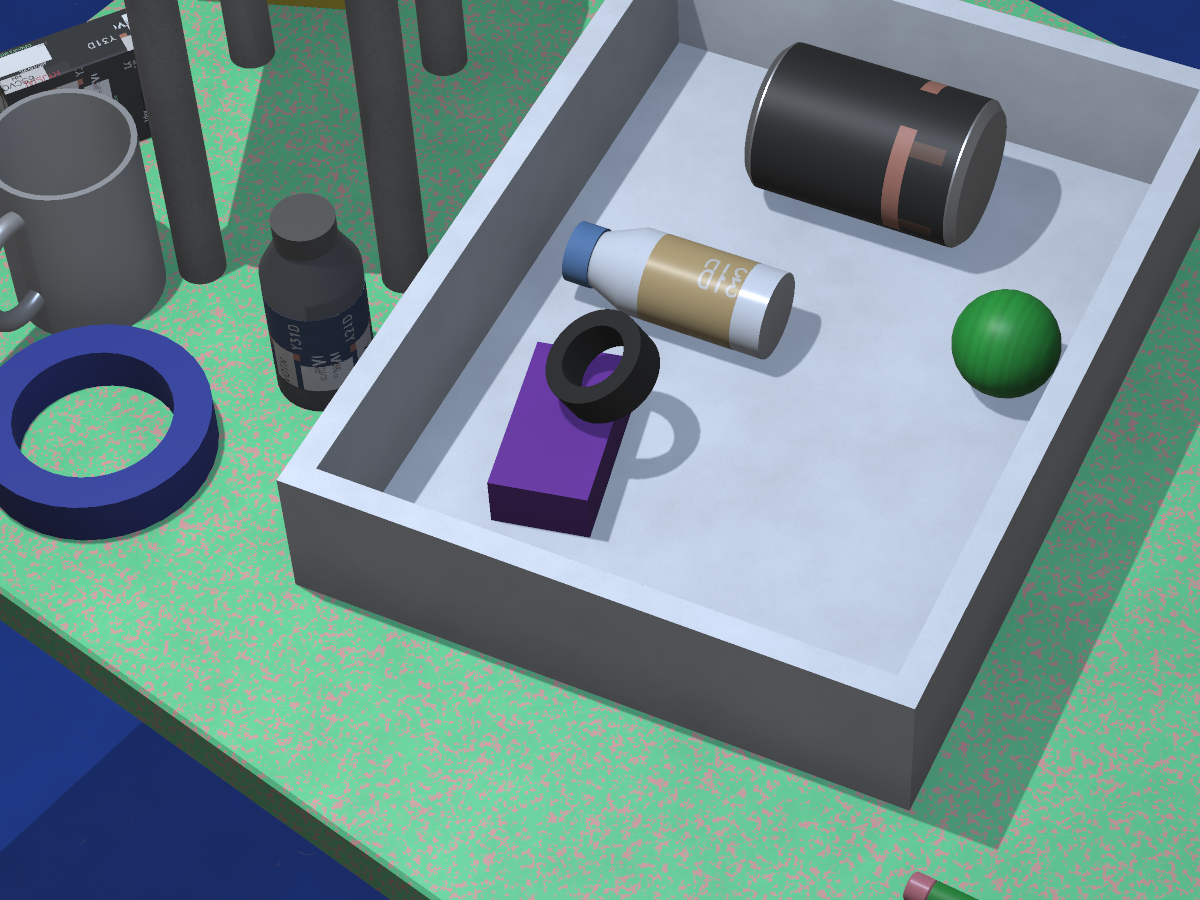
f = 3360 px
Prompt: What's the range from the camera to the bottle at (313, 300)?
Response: 5.0 feet

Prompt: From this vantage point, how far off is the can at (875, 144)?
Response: 5.2 feet

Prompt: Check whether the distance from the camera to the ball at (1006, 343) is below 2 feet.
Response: No

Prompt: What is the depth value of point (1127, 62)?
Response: 5.3 feet

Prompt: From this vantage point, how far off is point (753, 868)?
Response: 4.7 feet

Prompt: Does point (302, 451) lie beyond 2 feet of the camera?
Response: Yes

